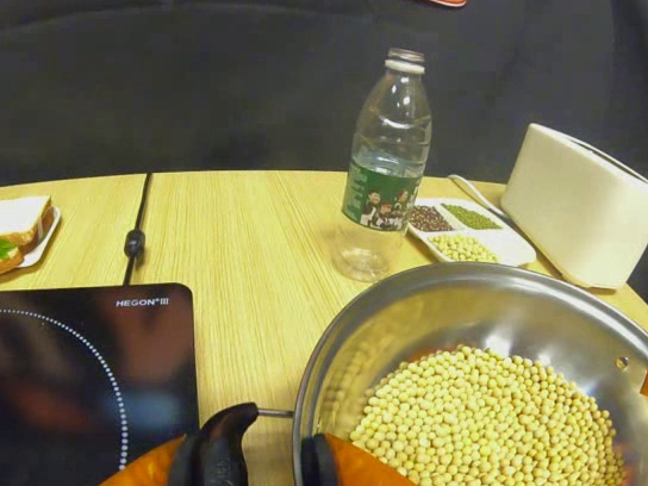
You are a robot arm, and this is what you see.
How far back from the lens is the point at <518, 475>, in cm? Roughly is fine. Approx. 18 cm
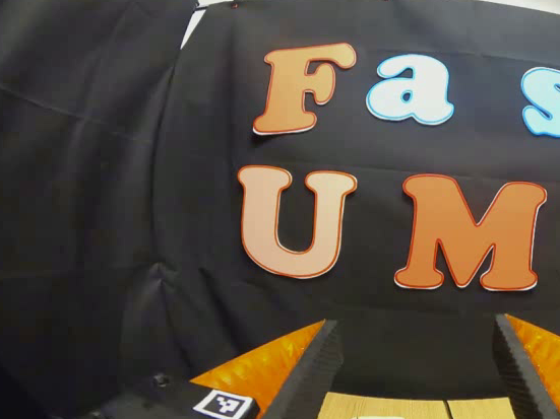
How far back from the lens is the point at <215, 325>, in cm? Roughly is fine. Approx. 92 cm
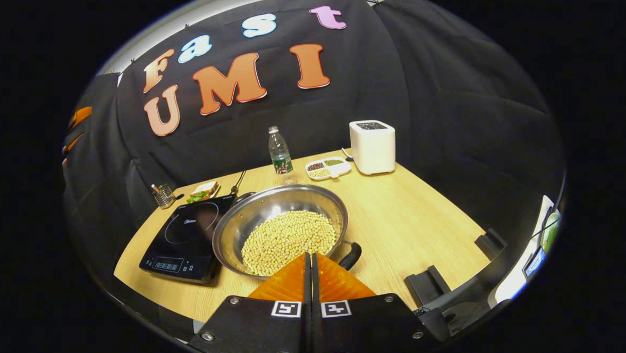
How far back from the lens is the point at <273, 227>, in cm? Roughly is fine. Approx. 35 cm
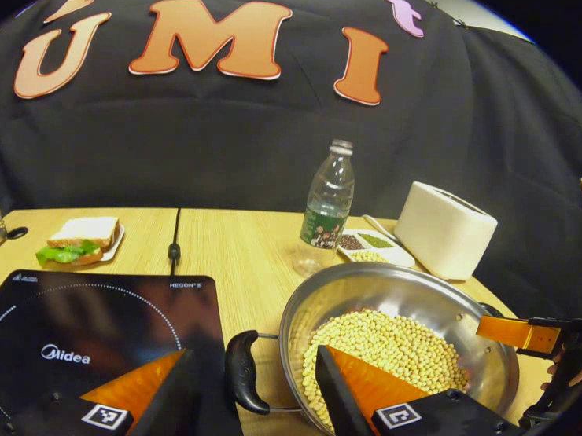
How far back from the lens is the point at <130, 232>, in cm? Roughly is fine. Approx. 40 cm
